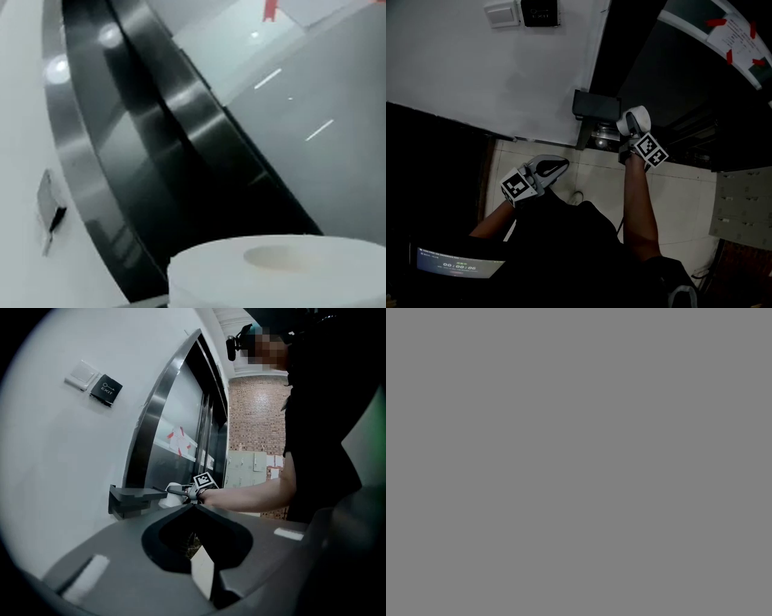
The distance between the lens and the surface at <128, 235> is 0.212 m.
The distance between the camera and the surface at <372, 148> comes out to 0.252 m.
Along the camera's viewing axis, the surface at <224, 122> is 0.397 m out.
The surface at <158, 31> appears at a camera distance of 0.532 m.
